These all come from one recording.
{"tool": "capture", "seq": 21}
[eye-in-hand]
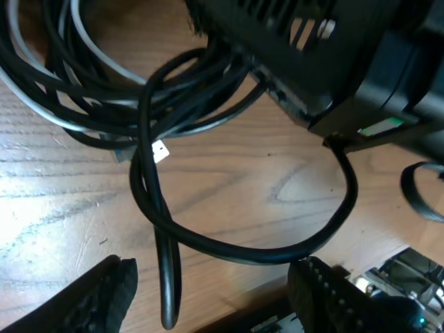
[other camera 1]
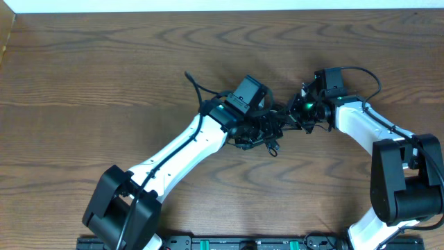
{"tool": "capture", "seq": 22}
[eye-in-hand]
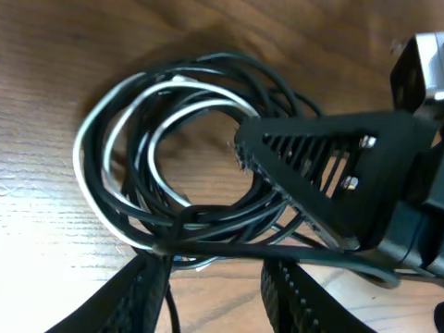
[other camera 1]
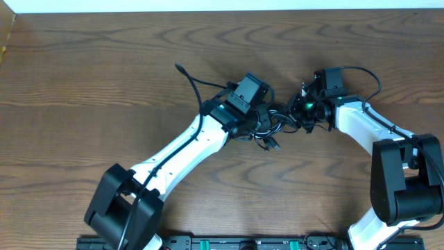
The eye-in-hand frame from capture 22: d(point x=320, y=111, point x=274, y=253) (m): 0.171
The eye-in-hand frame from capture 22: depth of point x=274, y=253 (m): 0.094
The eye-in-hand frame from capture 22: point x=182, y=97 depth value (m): 0.181
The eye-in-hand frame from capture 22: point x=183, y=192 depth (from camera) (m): 0.208
